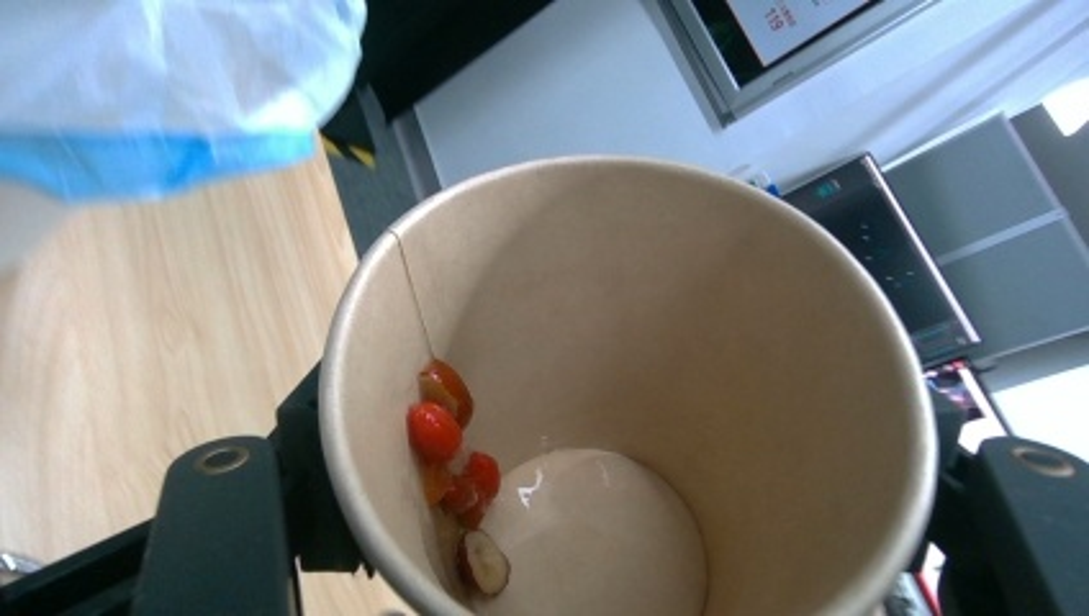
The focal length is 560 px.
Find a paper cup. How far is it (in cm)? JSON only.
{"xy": [630, 386], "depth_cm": 14.0}
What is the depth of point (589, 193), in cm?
10.2
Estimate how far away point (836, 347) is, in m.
0.085
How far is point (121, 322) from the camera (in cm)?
33.7
